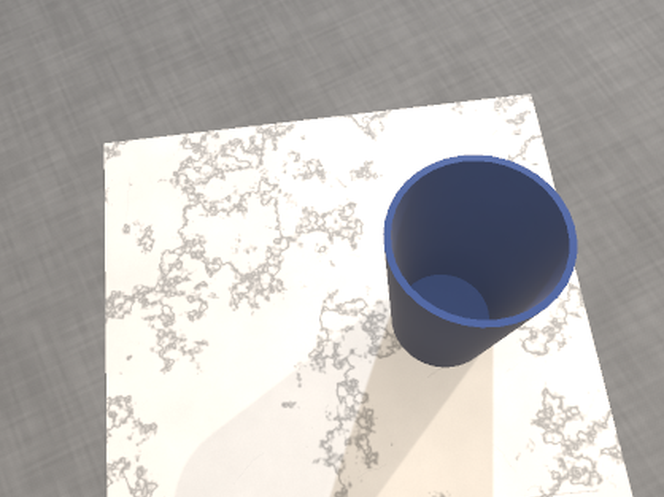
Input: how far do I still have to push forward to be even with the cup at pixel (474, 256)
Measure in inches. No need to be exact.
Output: 11
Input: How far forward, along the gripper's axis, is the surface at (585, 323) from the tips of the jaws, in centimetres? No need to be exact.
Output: 29
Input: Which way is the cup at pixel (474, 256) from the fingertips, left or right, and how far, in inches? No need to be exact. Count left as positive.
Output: -3
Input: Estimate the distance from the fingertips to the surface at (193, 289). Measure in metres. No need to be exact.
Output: 0.32
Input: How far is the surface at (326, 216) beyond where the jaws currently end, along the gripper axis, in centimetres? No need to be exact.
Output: 33
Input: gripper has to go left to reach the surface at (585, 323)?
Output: no
